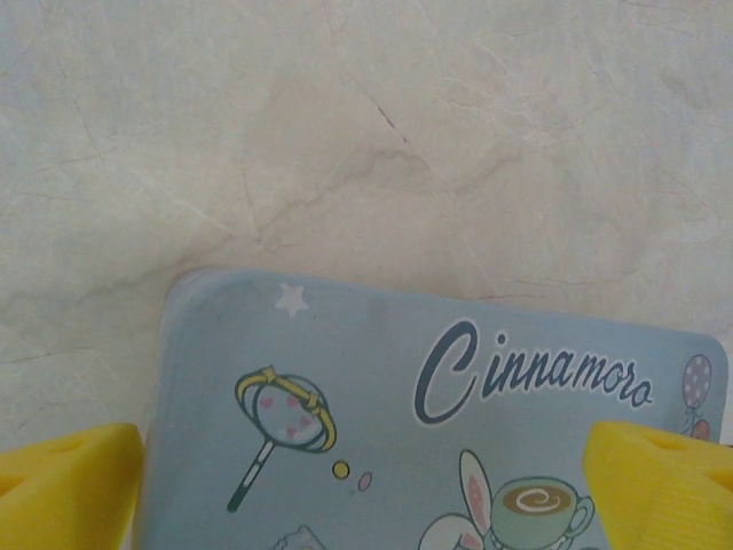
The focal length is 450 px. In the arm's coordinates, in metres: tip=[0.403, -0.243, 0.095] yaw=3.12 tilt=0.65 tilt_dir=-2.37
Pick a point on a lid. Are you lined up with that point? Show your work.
Lid: at (378, 378)
Going straight down, the gripper lands at: (363, 446)
Error right in the image ~ 0.001 m
Error up in the image ~ 0.015 m
Image right, in the arm's axes = (cos(yaw), sin(yaw)) = (cos(3.12), sin(3.12)) = (-1.000, 0.022)
Image up, in the arm's axes = (-sin(yaw), cos(yaw)) = (-0.022, -1.000)
Move = error right * image right + error up * image up = 0.001 * (-1.000, 0.022) + 0.015 * (-0.022, -1.000) = (-0.001, -0.015) m
New position = tip + move = (0.403, -0.243) + (-0.001, -0.015) = (0.402, -0.258) m
Length of the move = sqrt((-0.001)**2 + (-0.015)**2) = 0.015 m
Lined up (within 0.02 m)? 0.015 < 0.02, so yes
